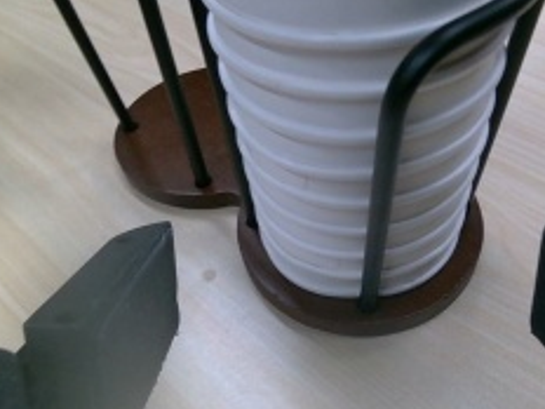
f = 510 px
Q1. Which has the lower depth value, pixel (468, 151) or pixel (266, 393)?
A1. pixel (468, 151)

Q2. Range to pixel (475, 247)? Answer in centimetres.
A2. approximately 20.6 cm

Q3. Judging by depth only, is pixel (492, 38) nearer to the viewer than pixel (76, 302)? Return a boolean.
A3. false

Q4. am i right that pixel (362, 43) is further from camera than pixel (76, 285)
Return a boolean.
A4. true

